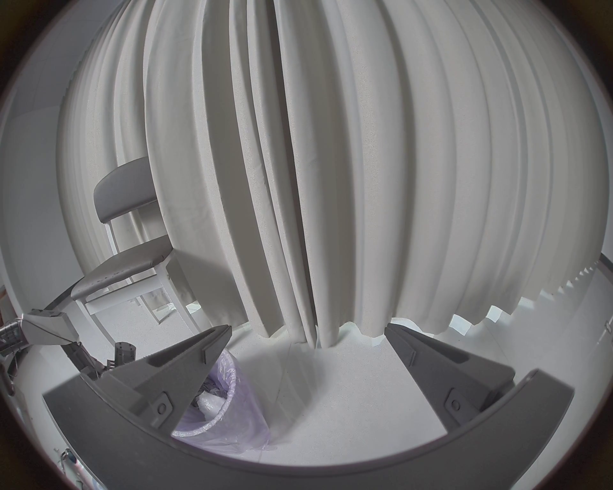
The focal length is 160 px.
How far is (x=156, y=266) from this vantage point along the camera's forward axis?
34.6cm

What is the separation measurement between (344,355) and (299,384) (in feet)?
0.579

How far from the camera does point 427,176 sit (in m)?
0.322

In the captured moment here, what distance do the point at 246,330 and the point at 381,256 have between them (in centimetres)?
61.2

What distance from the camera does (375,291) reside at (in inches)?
17.31

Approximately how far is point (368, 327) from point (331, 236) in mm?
351

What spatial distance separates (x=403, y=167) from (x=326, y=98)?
230mm

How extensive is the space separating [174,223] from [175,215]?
0.027 m

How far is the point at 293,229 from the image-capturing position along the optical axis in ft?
1.162

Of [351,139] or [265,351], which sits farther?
[265,351]

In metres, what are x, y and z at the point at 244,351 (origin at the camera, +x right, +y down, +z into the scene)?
(-0.238, 0.405, 0.543)

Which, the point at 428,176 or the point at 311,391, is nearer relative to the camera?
the point at 428,176

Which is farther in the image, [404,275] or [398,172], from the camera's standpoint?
[404,275]

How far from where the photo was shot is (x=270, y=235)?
0.378 m

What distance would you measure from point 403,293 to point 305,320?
327 mm

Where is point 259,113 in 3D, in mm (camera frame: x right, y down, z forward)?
(-89, -253, 257)

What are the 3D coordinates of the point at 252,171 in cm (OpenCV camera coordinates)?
(-11.2, -15.6, 32.0)

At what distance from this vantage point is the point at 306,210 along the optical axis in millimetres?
329

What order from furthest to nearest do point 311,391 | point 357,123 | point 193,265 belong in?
1. point 193,265
2. point 311,391
3. point 357,123

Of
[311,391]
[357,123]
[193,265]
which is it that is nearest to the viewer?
[357,123]

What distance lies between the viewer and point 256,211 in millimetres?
362

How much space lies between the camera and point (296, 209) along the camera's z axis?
1.195ft

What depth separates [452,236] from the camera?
1.089 feet
